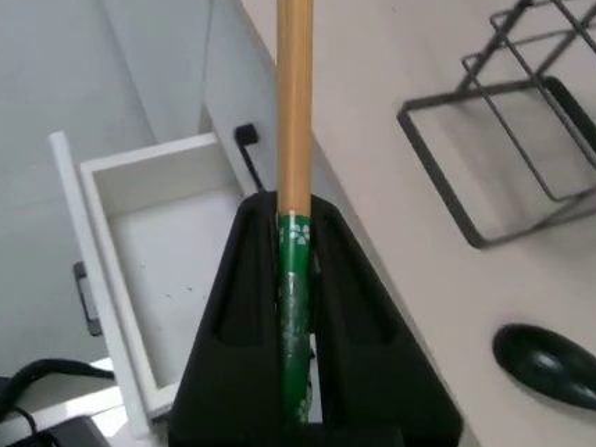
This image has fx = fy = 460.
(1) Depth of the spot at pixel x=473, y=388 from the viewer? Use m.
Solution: roughly 0.265m
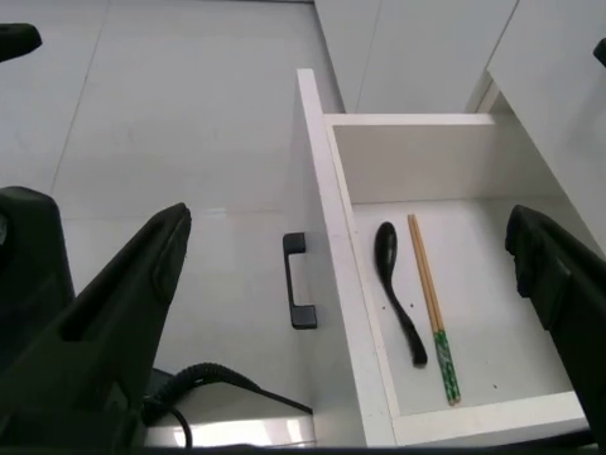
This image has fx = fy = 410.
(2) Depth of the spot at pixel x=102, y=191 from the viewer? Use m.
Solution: roughly 1.008m
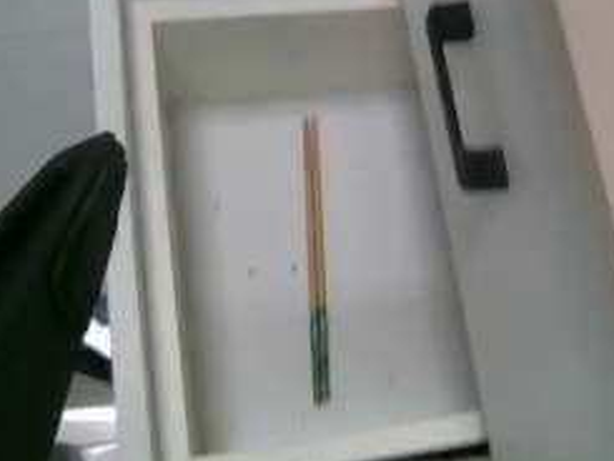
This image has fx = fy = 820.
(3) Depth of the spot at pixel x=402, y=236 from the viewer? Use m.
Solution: roughly 0.660m
